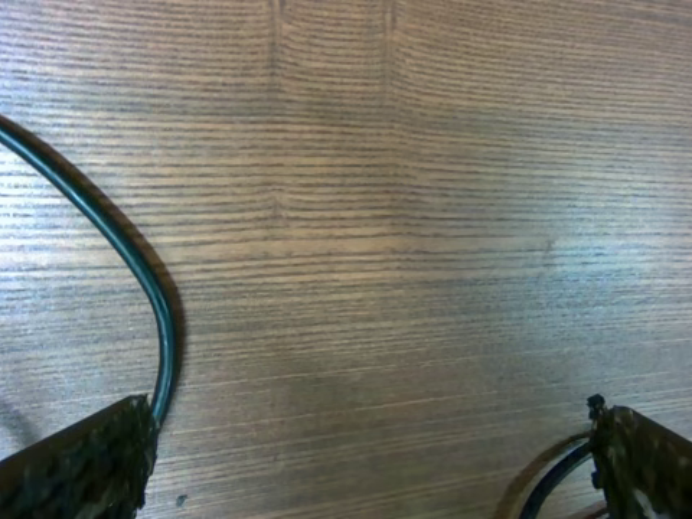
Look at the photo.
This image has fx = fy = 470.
Let me know the depth of the spot at pixel 303,366.
Answer: 16.1 cm.
Need to know the nearer one: the spot at pixel 18,208 or the spot at pixel 506,375.
Answer: The spot at pixel 18,208.
Estimate the real-world distance between the spot at pixel 18,208 and the spot at pixel 156,85.
Answer: 5.2 cm.
Could you tell me how far apart the spot at pixel 169,293 and the spot at pixel 91,49 really are?
Answer: 7.3 cm.
